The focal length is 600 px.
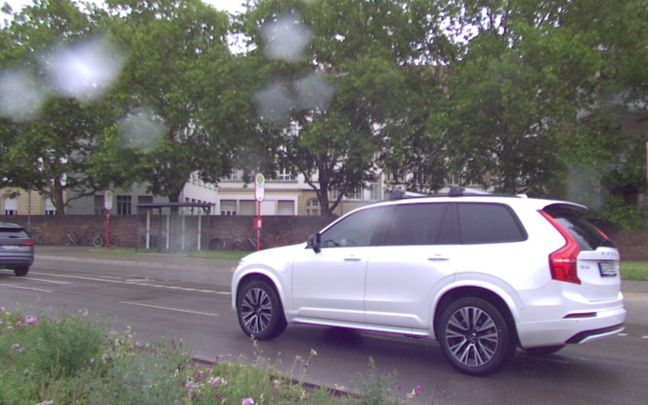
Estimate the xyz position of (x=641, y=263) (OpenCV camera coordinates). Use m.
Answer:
(2.59, 0.48, 4.88)

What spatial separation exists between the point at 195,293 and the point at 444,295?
10.3 meters

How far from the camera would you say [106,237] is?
42.7m

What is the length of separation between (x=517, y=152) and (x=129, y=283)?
80.8ft

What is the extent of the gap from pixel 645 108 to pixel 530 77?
1398 cm

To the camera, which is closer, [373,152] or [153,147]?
[373,152]

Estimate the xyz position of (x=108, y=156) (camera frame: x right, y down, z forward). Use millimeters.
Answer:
(-11717, -2440, 33092)

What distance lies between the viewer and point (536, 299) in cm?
528

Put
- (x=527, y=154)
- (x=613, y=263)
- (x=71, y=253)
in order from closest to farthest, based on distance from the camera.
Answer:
(x=613, y=263)
(x=71, y=253)
(x=527, y=154)

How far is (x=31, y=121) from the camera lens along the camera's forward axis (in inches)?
1435

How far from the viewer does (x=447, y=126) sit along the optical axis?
30.5 m

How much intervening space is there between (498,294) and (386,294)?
1264mm

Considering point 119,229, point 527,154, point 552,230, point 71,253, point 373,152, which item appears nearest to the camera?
point 552,230

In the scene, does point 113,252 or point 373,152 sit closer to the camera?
point 373,152

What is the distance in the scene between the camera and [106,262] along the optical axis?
27.3 m

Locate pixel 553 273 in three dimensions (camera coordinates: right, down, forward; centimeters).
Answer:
(201, 60, 525)

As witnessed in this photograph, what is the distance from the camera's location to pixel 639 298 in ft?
15.8

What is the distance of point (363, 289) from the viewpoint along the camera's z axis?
21.5ft

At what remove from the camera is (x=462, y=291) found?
5813 millimetres

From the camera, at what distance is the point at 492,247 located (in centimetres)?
574

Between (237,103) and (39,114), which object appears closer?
(237,103)

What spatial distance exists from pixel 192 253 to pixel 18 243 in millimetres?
15070

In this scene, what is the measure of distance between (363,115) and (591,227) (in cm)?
2877
